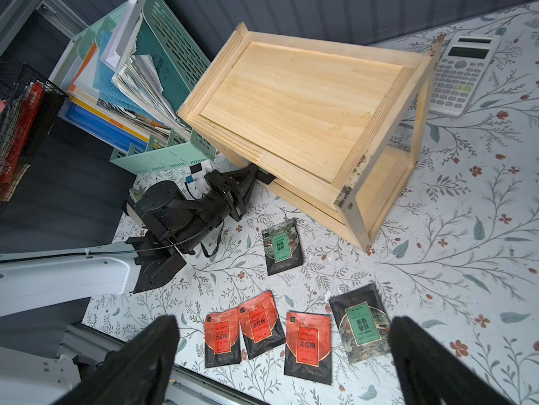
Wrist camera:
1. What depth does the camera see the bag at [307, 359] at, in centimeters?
The camera is 37 cm from the bag at [307, 359].
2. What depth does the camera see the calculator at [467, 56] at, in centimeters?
The camera is 43 cm from the calculator at [467, 56].
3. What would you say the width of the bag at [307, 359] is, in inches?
Looks like 3 in.
